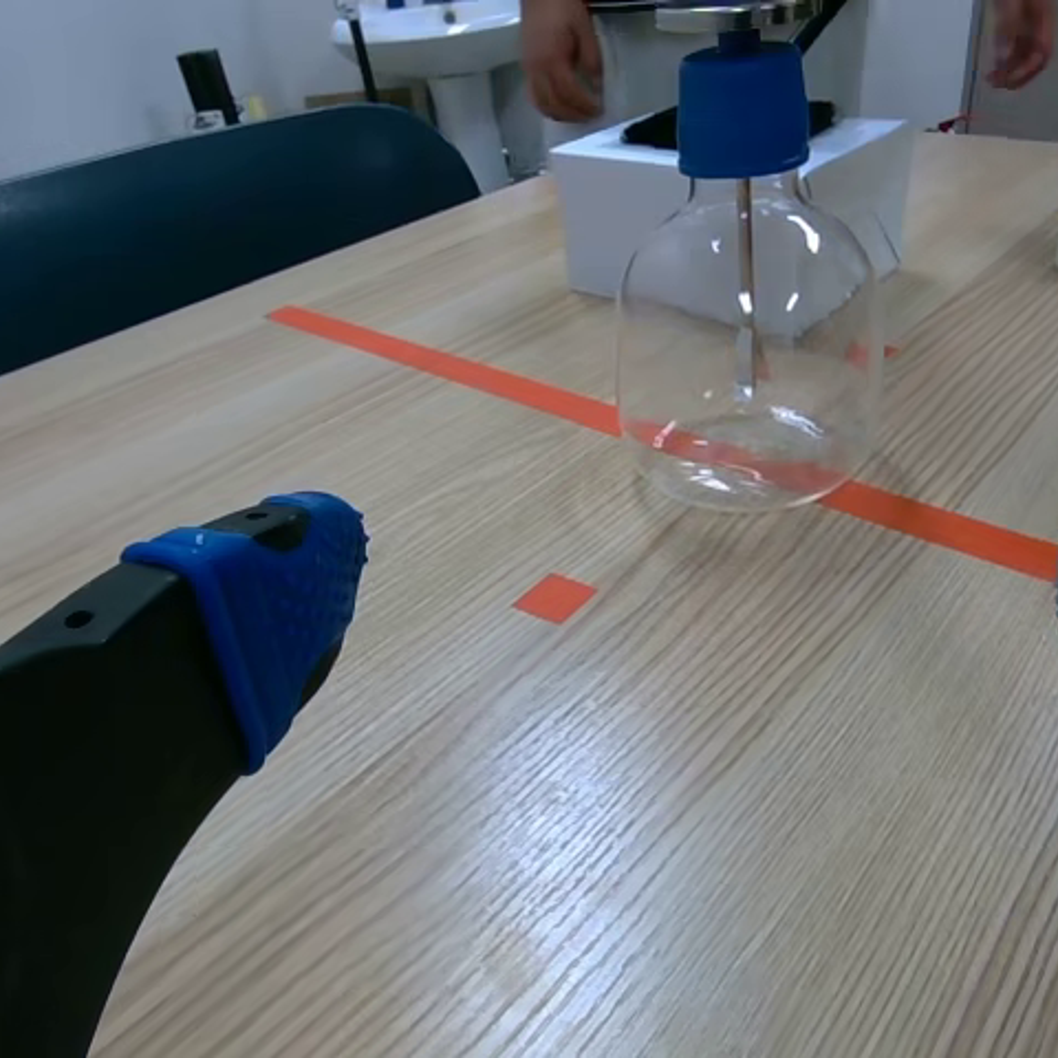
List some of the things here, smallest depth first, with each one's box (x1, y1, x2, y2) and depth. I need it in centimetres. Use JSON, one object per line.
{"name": "clear glass bottle", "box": [617, 48, 884, 511], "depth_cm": 26.4}
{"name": "white box", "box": [551, 119, 913, 298], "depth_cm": 45.4}
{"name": "white pedestal sink", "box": [333, 0, 520, 194], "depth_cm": 202.3}

